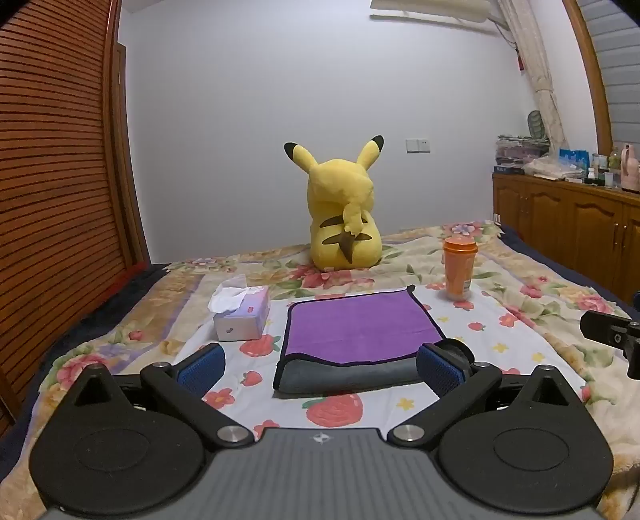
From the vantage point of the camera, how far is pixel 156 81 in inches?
59.38

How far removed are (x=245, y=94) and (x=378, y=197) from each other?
112.7cm

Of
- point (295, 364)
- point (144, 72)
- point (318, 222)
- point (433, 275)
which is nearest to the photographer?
point (295, 364)

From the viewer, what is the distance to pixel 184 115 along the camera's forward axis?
162.8 cm

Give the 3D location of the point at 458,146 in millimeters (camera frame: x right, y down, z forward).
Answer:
(944, -916, 1789)

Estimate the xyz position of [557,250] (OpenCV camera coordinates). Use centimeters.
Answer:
(132.8, -15.4, 130.5)

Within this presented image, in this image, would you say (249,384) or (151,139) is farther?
(151,139)

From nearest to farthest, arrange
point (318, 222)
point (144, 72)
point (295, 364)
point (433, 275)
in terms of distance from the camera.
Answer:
point (295, 364) < point (433, 275) < point (318, 222) < point (144, 72)

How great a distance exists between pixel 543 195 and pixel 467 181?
0.629 meters

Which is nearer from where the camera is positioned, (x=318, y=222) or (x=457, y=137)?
(x=318, y=222)

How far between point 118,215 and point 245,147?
3.607ft

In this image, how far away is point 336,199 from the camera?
88.3cm

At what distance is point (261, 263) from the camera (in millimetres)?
1118

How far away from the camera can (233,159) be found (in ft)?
5.812

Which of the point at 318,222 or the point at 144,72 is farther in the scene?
the point at 144,72

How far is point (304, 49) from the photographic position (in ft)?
5.032

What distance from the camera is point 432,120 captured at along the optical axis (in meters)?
1.729

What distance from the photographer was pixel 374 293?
0.726m

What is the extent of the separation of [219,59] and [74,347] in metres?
1.925

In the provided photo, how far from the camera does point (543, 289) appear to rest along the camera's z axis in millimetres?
661

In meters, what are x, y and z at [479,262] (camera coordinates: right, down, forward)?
(0.514, -0.048, 0.889)

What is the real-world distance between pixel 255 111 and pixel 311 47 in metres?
0.594

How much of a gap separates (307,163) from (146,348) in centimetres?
78.2
